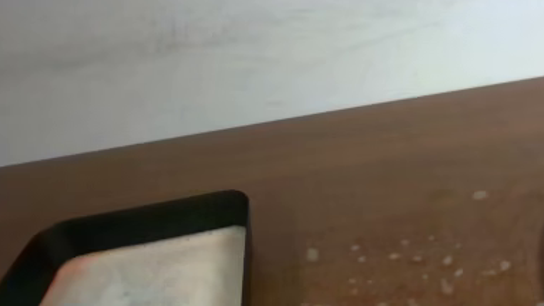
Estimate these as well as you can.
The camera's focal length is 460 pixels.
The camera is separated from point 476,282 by thirty centimetres.
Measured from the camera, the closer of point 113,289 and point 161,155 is point 113,289.
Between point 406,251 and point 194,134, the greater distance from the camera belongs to point 194,134.
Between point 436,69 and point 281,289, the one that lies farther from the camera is point 436,69.
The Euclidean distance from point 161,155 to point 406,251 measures thirty-six centimetres.
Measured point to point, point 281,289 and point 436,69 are thirty-eight centimetres apart.
